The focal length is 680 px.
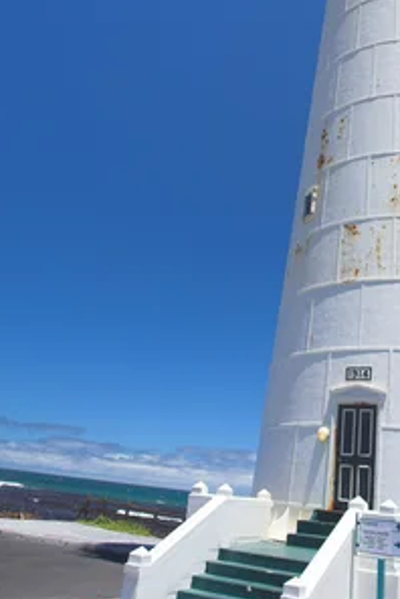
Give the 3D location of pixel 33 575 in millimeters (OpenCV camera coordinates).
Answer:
(-2883, 4802, 13306)

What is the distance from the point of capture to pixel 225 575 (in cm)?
924

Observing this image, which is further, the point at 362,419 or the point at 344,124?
the point at 344,124

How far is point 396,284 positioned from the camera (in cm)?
1061

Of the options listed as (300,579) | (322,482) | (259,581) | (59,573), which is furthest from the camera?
(59,573)

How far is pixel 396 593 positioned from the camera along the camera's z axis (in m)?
7.96

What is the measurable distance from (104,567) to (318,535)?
6613 mm

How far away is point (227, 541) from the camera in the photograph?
10.0 metres

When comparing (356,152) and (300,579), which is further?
(356,152)

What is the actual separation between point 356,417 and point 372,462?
664mm

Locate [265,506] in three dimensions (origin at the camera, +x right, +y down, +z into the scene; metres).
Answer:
(1.02, 3.04, 10.66)

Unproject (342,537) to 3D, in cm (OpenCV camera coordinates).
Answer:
(168, 272, 826)

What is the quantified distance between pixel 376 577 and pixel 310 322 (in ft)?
14.0

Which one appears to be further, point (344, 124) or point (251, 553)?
point (344, 124)

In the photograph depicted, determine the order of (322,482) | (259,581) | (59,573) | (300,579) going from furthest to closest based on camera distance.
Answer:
(59,573), (322,482), (259,581), (300,579)

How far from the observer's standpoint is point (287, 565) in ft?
29.7

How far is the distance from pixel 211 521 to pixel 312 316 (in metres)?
3.58

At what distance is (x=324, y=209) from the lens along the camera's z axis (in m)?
12.0

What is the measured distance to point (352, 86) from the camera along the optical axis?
1230 cm

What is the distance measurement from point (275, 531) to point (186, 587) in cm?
199

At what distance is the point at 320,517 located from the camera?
1029 centimetres

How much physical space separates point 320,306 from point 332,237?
123 cm

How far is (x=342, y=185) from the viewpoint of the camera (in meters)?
11.8
